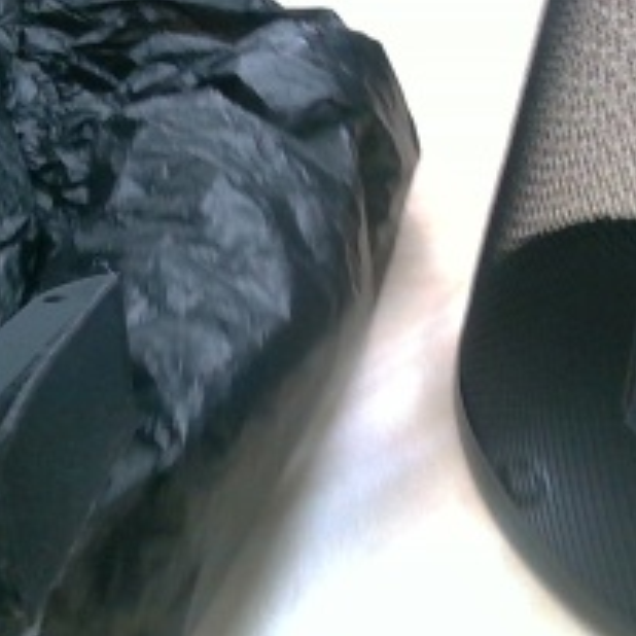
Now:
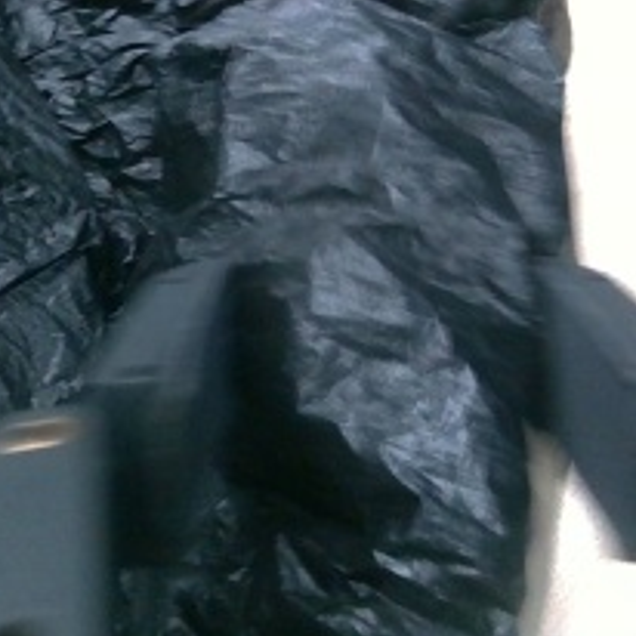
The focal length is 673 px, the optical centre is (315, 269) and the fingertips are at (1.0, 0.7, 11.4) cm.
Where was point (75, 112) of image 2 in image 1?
[38, 151]
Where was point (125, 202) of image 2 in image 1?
[61, 216]
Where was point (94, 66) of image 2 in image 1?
[57, 121]
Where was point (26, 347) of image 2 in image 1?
out of view
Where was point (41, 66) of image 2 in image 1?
[21, 116]
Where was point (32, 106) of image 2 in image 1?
[7, 142]
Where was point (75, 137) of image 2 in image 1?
[34, 167]
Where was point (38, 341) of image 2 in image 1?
out of view
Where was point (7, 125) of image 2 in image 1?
out of view
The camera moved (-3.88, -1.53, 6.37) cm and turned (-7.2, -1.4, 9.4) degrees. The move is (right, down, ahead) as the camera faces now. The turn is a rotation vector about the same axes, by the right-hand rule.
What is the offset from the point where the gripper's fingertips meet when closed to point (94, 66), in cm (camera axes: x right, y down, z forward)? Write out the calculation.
In image 1: (57, 121)
Lens distortion: small
With the camera's turn undone = (57, 121) rotated by (7.2, 1.4, -9.4) degrees = (40, 76)
Disparity in x = 40 − 94 = -54 px
Pixels from centre = 40 − 315 = -275 px
Depth = (focal length × move right − pixels from centre × move ahead) ÷ disparity = (673 × (-3.88) − (-275) × 6.37) ÷ (-54) = (-2611.24 − (-1751.75)) ÷ (-54) = -859.49 ÷ (-54) = 15.9 cm
Right of the camera = (x − centre x) × depth ÷ focal length = (94 − 315) × 15.9 ÷ 673 = -5.2 cm
Down from the camera = (y − centre y) × depth ÷ focal length = (66 − 269) × 15.9 ÷ 673 = -4.8 cm
From the fingertips = (right, down, depth) − fingertips = (-5.2, -4.8, 15.9) − (1.0, 0.7, 11.4) = (-6.2, -5.5, 4.5) cm
Between the fingers? no
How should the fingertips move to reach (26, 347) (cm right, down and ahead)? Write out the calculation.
In image 1: out of view, so can't triangulate
Depth by eye ≈ 12.8 cm
Right of the camera = (x − centre x) × depth ÷ focal length = (26 − 315) × 12.8 ÷ 673 = -5.5 cm
Down from the camera = (y − centre y) × depth ÷ focal length = (347 − 269) × 12.8 ÷ 673 = 1.5 cm
From the fingertips = (right, down, depth) − fingertips = (-5.5, 1.5, 12.8) − (1.0, 0.7, 11.4) = (-6.5, 0.8, 1.4) cm
Between the fingers? no
